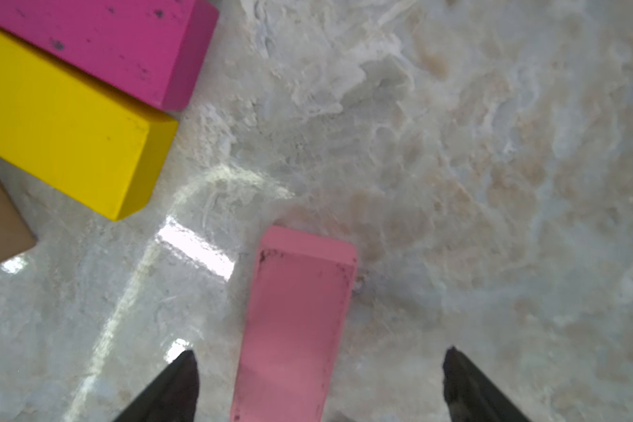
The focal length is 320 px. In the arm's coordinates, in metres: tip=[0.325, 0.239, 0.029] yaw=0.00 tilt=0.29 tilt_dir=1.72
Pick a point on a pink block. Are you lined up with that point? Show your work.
Pink block: pixel (294, 334)
Where the gripper would land: (328, 363)
Error right in the image ≈ -0.010 m
Error up in the image ≈ 0.009 m
Image right, in the arm's axes = (cos(yaw), sin(yaw)) = (cos(0.00), sin(0.00)) = (1.000, 0.000)
Image up, in the arm's axes = (-sin(yaw), cos(yaw)) = (0.000, 1.000)
Move = error right * image right + error up * image up = -0.010 * (1.000, 0.000) + 0.009 * (0.000, 1.000) = (-0.010, 0.009) m
Target = tip + move = (0.325, 0.239) + (-0.010, 0.009) = (0.315, 0.248) m
Length of the move = sqrt((-0.010)^2 + 0.009^2) = 0.013 m
Lined up (within 0.02 m)? 0.013 < 0.02, so yes
